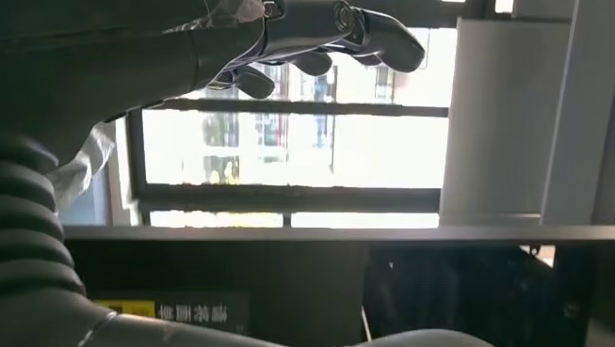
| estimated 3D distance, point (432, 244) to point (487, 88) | 234.2 centimeters. |
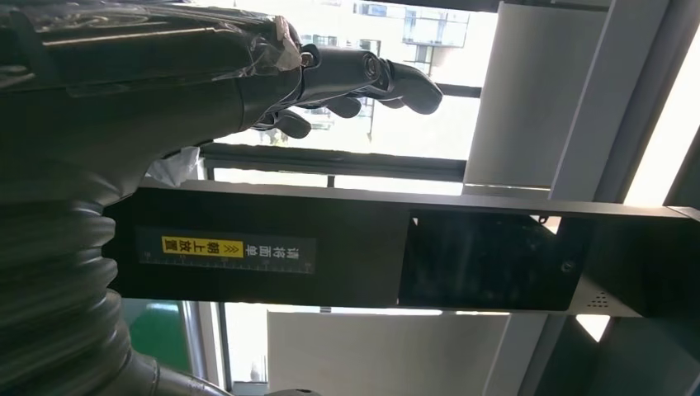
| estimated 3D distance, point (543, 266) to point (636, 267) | 12.5 centimeters. |
